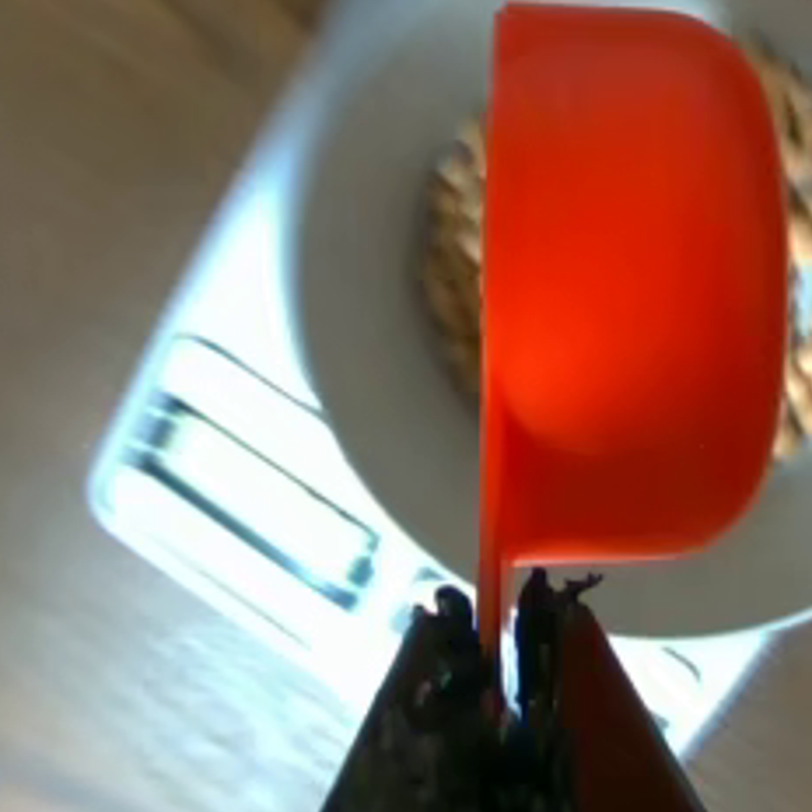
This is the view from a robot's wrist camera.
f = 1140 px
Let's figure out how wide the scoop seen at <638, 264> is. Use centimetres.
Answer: 2.9
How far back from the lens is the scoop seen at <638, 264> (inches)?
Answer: 4.1
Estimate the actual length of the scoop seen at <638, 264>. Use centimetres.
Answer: 5.4
